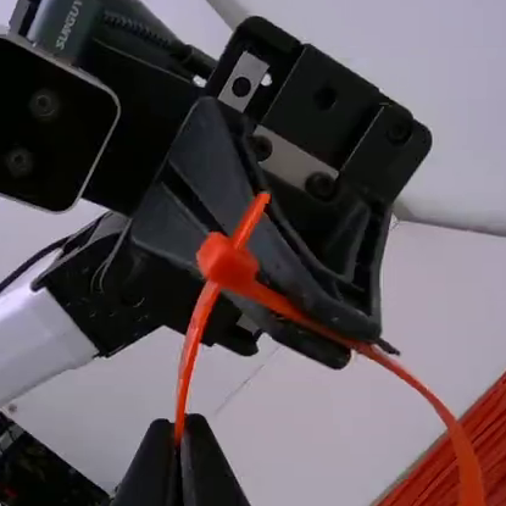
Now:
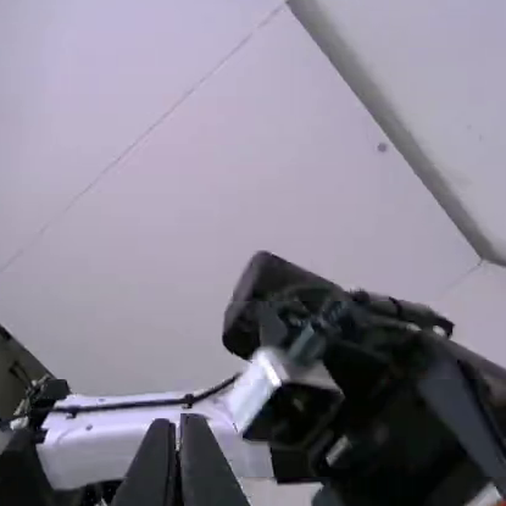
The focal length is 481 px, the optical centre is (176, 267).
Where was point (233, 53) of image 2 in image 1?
hidden
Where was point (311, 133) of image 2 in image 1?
hidden
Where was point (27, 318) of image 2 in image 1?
out of view
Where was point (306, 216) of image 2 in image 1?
hidden
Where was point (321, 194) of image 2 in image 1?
hidden
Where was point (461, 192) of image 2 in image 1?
hidden
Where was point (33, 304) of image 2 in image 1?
out of view
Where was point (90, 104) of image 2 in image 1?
out of view
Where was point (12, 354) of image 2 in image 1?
out of view
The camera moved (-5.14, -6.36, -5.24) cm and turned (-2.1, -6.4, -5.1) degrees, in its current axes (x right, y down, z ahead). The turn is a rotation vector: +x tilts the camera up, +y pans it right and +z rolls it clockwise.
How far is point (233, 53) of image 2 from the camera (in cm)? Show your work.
Same point in image 1: hidden, so can't triangulate
Depth by eye ≈ 81.4 cm
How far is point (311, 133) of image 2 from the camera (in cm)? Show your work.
Same point in image 1: hidden, so can't triangulate
Depth by eye ≈ 84.9 cm
